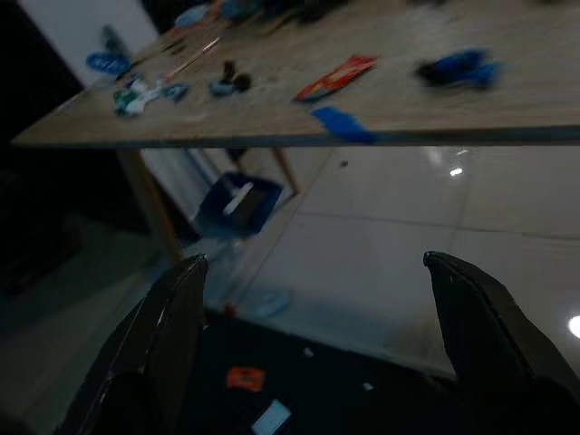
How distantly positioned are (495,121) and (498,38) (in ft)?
0.379

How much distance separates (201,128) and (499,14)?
29.8cm

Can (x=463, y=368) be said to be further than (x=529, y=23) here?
No

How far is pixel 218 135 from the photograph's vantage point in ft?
1.164

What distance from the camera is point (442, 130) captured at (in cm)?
23.6

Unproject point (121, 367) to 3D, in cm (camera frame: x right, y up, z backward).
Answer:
(-3.1, -2.8, -6.5)

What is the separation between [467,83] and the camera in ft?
0.853

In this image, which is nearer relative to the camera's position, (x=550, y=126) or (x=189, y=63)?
(x=550, y=126)

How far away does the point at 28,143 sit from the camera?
2.093 ft

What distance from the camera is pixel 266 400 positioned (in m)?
0.857

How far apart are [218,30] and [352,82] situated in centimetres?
54.0

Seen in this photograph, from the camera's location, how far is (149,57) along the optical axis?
0.782 meters

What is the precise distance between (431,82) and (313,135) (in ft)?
0.323

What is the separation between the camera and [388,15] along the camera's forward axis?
0.443 meters

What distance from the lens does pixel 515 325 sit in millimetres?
71

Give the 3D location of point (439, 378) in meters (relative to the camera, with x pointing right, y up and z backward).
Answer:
(0.311, -0.351, -0.765)

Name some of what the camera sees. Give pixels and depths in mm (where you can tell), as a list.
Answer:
- blue bin [240, 201]
- blue scrap [343, 125]: 282 mm

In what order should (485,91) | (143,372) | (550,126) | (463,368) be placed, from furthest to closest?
1. (485,91)
2. (550,126)
3. (463,368)
4. (143,372)
